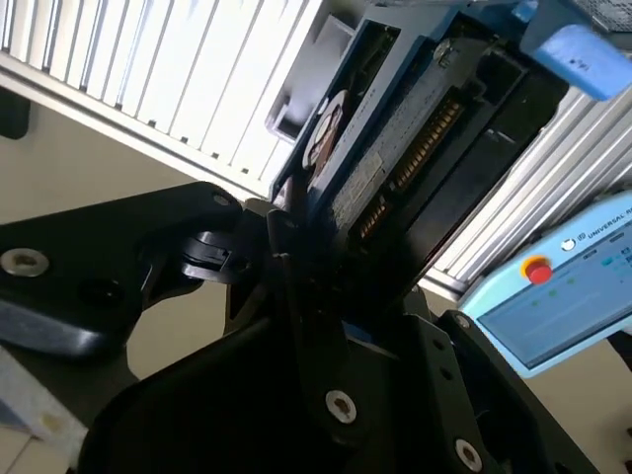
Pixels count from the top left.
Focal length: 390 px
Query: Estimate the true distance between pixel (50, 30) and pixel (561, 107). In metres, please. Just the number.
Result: 0.564
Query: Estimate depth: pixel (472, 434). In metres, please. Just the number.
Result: 0.075
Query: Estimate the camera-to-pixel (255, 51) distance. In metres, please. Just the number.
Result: 0.416
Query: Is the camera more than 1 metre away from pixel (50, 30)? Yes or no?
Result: no
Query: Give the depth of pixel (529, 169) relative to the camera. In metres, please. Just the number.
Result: 0.479
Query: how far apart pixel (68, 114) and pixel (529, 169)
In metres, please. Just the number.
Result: 0.557
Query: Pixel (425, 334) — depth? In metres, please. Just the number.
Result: 0.099
